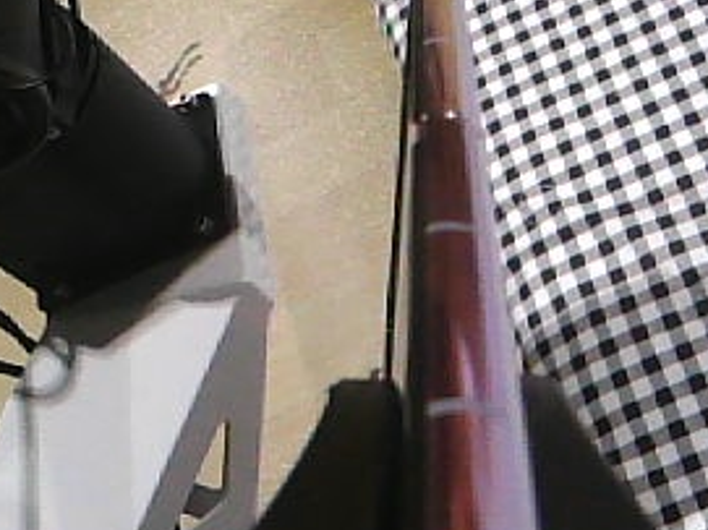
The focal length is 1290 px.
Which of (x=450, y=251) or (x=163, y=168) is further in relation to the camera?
(x=163, y=168)

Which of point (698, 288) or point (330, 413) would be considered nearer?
point (330, 413)

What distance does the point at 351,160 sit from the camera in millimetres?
1586

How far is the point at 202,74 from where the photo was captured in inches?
69.40

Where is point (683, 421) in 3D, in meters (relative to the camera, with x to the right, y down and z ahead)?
(0.179, 0.085, 0.704)

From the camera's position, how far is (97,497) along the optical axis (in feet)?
1.886

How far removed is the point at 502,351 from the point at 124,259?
1.522 feet

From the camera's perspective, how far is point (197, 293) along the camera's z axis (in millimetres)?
554

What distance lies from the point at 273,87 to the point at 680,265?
102.6cm

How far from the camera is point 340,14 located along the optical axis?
1.710m

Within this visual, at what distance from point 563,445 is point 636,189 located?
697 millimetres

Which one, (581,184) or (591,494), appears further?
(581,184)

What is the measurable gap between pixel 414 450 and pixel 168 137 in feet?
1.491

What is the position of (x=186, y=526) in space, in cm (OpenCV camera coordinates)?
(-7.5, 11.8, 60.9)

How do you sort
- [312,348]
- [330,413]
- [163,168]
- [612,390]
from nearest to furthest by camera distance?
[330,413] → [163,168] → [612,390] → [312,348]

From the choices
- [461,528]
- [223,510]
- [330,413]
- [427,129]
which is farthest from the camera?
[223,510]

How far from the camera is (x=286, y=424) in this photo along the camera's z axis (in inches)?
57.11

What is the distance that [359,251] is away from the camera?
59.70 inches

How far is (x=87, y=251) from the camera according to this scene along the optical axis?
54.8cm

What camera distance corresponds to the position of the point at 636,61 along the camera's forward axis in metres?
0.819

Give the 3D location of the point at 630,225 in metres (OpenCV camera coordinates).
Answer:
(0.166, -0.023, 0.767)

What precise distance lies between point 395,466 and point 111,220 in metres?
0.440
